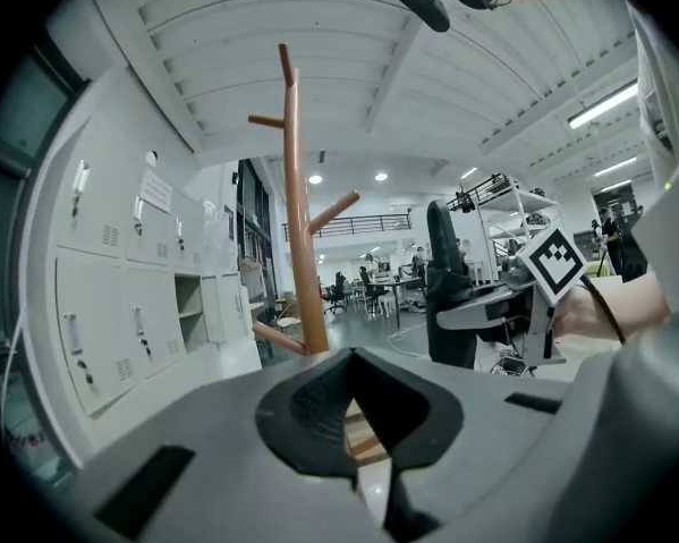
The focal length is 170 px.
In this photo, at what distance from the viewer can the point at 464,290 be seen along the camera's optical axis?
0.594 feet

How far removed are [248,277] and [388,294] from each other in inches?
114.18

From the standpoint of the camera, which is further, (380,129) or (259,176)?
(259,176)

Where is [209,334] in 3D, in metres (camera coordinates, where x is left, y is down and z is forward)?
(0.835, 0.411, 0.923)

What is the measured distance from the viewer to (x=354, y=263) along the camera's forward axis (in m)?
6.027

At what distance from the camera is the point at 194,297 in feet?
3.050

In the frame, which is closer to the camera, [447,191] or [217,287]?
[217,287]

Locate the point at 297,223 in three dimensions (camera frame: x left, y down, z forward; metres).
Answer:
(0.058, -0.066, 0.229)

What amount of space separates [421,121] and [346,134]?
97.2cm

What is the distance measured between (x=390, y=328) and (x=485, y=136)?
342.6 centimetres

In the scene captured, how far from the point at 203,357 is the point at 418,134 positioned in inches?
118.20

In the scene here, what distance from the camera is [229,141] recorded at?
1338 millimetres

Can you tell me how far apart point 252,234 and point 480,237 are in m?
6.932

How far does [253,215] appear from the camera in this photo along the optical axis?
4.084 meters

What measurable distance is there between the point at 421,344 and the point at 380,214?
513.8cm

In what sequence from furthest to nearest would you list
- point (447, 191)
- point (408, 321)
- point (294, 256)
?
point (447, 191)
point (408, 321)
point (294, 256)

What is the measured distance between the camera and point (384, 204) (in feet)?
19.942

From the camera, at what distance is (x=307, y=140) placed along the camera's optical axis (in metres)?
1.474

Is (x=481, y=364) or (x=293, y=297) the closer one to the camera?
(x=481, y=364)

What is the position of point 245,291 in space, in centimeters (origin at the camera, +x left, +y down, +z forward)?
(89.2, 19.7, 151.7)

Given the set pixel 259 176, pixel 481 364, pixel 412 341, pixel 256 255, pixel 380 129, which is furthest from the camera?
pixel 259 176

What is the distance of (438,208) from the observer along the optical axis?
0.185 meters

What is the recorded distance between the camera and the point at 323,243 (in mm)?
5888
